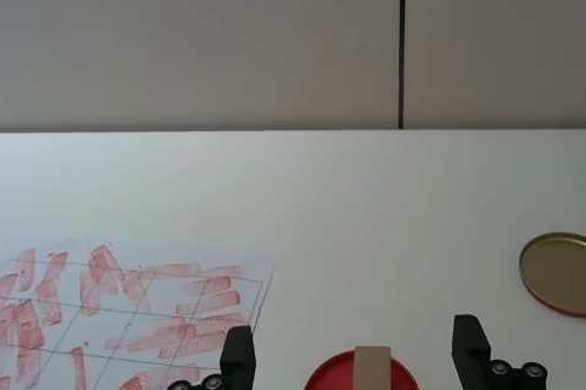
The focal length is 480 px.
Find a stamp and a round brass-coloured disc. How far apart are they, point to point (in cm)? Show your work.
Stamp: at (372, 388), depth: about 21.9 cm
Round brass-coloured disc: at (574, 273), depth: about 30.6 cm
Gap across the image: about 14.3 cm
Depth gap = 30.6 - 21.9 = 8.7 cm
Distance = sqrt(gap across the image^2 + depth gap^2) = sqrt(14.3^2 + 8.7^2) = 16.7 cm
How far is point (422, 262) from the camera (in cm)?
32.4
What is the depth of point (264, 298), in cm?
30.9
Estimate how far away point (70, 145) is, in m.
0.438
